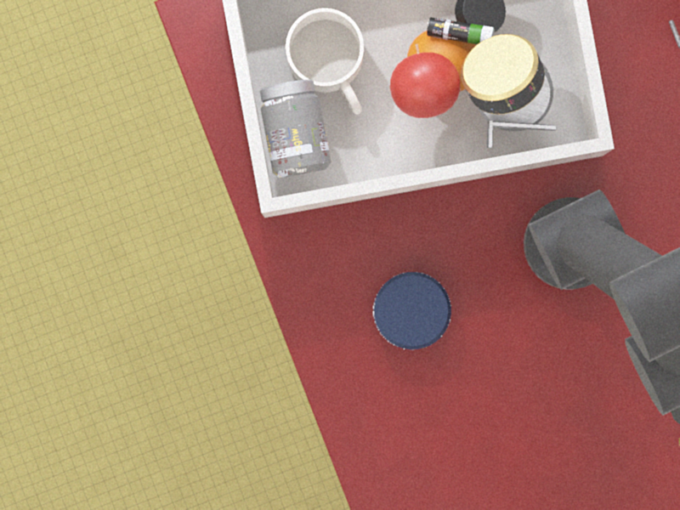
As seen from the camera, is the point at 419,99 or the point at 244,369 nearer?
the point at 419,99

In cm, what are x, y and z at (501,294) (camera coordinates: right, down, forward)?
(17.9, 4.4, 298.1)

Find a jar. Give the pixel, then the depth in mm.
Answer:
[294,128], 2856 mm

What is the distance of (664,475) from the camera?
2.976m

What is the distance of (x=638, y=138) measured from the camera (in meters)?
2.986

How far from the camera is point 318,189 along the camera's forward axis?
2864mm

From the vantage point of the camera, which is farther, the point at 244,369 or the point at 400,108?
the point at 244,369

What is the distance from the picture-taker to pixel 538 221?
2.833 metres

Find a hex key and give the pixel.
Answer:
(514,125)

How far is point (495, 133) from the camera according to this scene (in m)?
2.983

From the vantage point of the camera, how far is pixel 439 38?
114.65 inches

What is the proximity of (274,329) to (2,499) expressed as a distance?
46.0cm

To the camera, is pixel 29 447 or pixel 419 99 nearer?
pixel 419 99

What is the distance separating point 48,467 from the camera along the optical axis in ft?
12.718

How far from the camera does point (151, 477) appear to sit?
12.716 feet

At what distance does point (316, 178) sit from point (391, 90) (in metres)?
0.165

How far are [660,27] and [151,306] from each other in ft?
3.735

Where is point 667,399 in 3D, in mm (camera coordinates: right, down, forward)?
(293, 129, 2416)

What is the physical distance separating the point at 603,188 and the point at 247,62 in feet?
1.375
